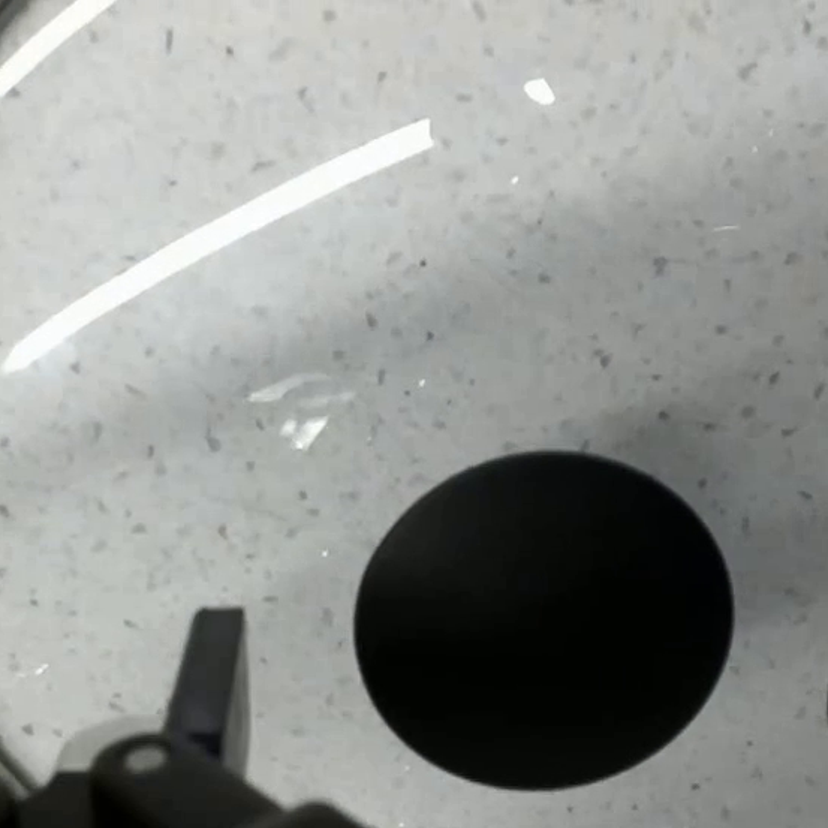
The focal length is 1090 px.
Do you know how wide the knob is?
58 mm
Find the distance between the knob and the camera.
167 mm
